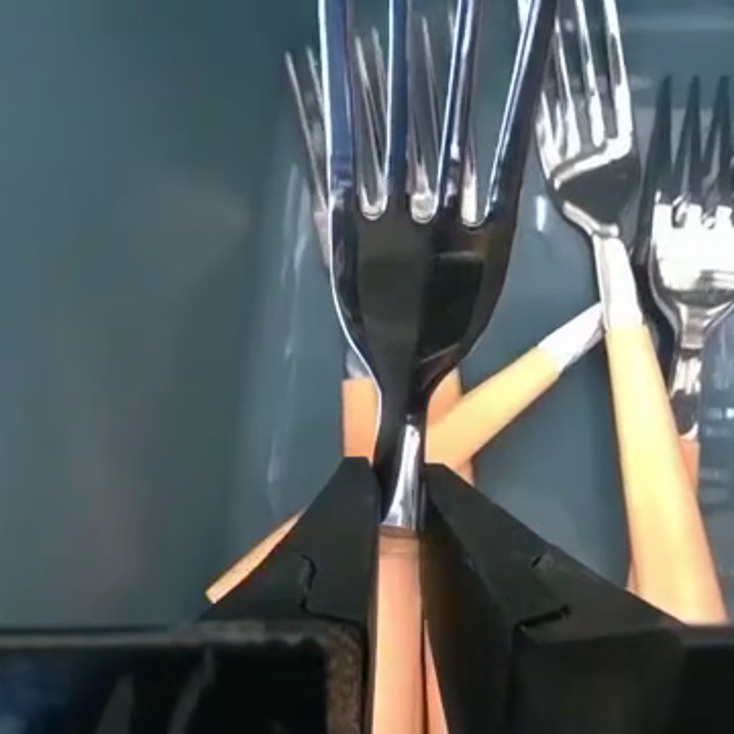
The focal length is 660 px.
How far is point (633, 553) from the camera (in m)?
0.162
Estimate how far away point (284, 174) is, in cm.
18.9
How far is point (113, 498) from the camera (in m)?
0.154
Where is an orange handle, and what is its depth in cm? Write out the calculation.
Location: (677, 582)
Edge pixels: (625, 486), (686, 471)
Size in the image = sqrt((686 - 625)^2 + (486 - 471)^2) = 63 px
Actual size ≈ 1.4 cm
Distance = focal length * actual size / size in the image = 660 * 1.4 / 63 = 14.7 cm
